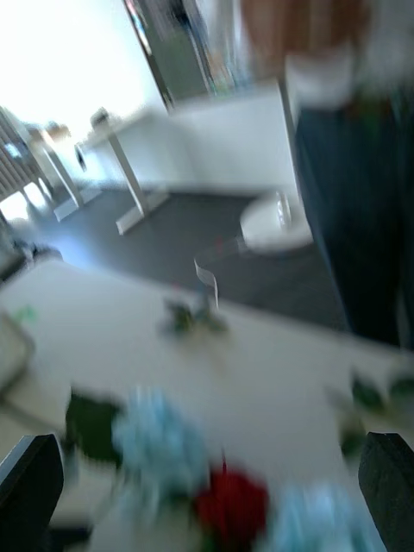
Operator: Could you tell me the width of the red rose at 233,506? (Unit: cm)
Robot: ~6.1cm.
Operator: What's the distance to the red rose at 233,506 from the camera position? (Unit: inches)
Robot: ~12.3in.
